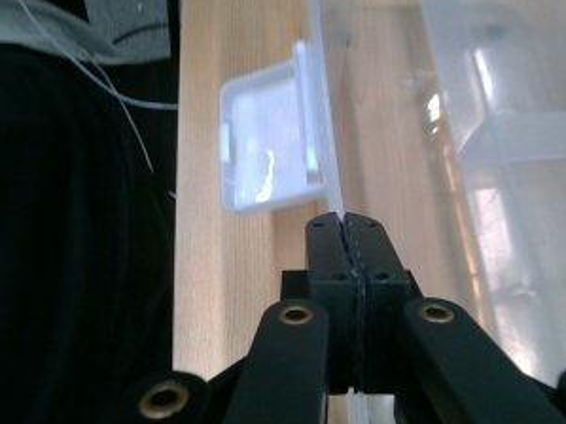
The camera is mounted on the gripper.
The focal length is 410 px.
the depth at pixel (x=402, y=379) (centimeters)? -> About 7.5 centimeters.
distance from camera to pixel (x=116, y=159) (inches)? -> About 11.3 inches.
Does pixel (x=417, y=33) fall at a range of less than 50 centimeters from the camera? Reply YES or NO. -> YES.
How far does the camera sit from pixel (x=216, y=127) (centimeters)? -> About 27.7 centimeters.
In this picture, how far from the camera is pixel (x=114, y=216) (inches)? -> About 10.5 inches.
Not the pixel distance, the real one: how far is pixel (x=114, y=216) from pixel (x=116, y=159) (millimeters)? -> About 44 millimeters.
